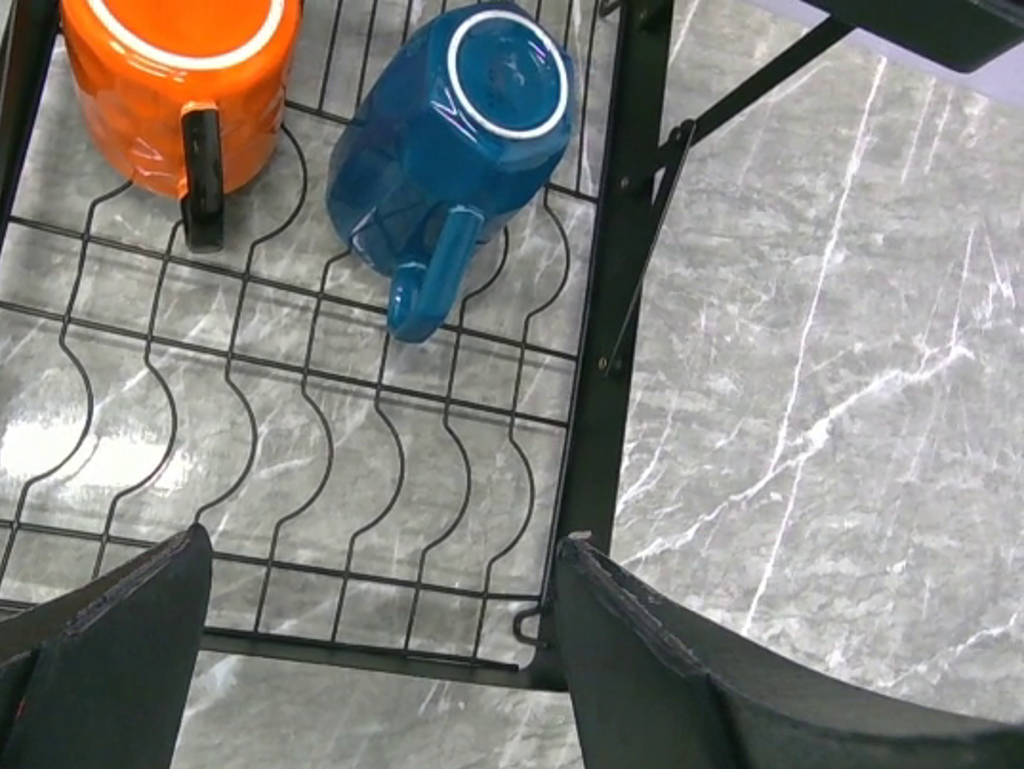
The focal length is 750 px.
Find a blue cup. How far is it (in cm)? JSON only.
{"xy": [452, 123], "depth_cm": 25.6}
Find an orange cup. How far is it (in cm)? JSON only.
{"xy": [178, 77], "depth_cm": 25.5}
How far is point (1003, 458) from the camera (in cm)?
51.2
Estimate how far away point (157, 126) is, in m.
0.277
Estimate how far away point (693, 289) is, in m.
0.445
